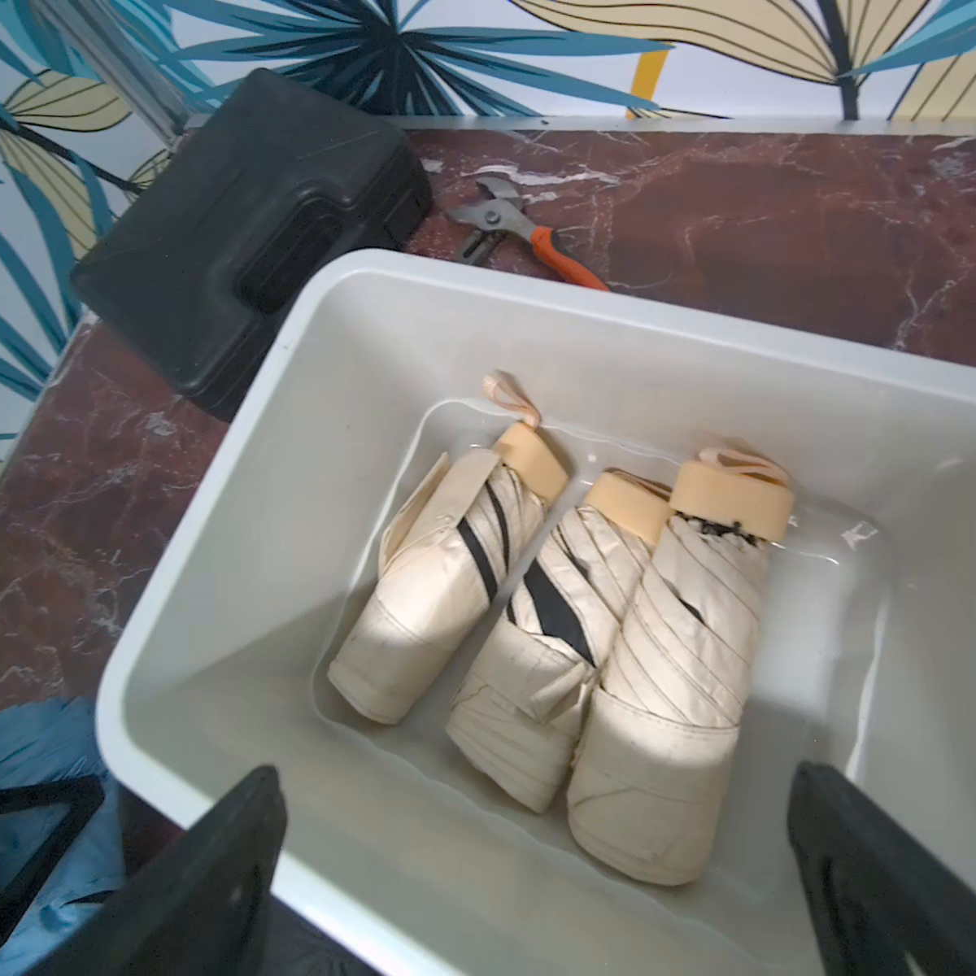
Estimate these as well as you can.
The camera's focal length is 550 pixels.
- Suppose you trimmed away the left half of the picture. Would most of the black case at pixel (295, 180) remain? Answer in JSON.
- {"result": "no"}
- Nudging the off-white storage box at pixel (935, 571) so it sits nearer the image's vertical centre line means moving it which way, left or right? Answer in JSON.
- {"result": "left"}
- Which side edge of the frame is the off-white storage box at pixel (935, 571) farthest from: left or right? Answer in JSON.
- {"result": "left"}
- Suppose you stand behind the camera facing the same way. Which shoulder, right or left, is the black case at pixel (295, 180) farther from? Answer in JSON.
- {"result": "right"}
